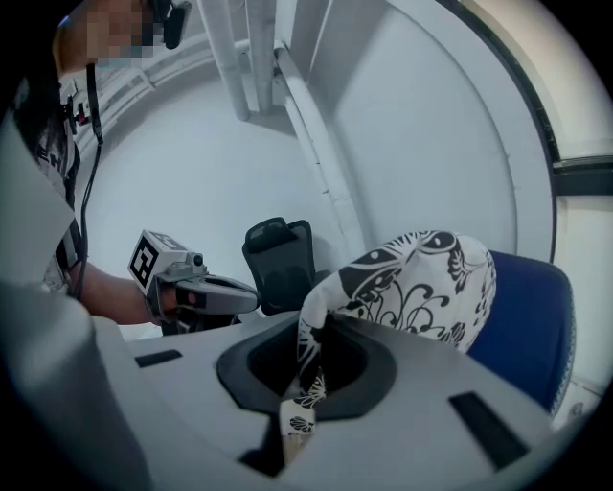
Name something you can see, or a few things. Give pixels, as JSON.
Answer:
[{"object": "blue chair", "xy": [528, 330]}, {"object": "cushion", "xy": [421, 283]}]

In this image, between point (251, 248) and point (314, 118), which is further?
point (251, 248)

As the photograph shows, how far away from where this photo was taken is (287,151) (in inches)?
41.76

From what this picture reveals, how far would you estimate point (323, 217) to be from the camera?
1.165 meters

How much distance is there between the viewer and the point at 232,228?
1.048 meters

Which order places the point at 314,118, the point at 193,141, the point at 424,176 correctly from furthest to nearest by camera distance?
the point at 193,141, the point at 314,118, the point at 424,176

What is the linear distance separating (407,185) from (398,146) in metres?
0.152

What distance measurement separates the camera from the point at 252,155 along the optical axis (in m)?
1.016

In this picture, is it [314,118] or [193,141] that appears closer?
[314,118]

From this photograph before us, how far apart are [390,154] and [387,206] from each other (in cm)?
23.7

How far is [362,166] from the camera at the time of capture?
68.5 cm

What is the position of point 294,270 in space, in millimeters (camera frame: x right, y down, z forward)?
(-90, 192, 921)

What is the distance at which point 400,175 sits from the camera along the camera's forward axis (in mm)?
484

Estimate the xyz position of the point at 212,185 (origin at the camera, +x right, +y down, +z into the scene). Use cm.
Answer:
(-76.2, -44.0, 98.4)

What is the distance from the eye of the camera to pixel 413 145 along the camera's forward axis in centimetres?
37.1

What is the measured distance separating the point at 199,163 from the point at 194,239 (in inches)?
24.60

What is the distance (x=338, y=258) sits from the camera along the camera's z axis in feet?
3.973

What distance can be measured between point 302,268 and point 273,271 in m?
0.194
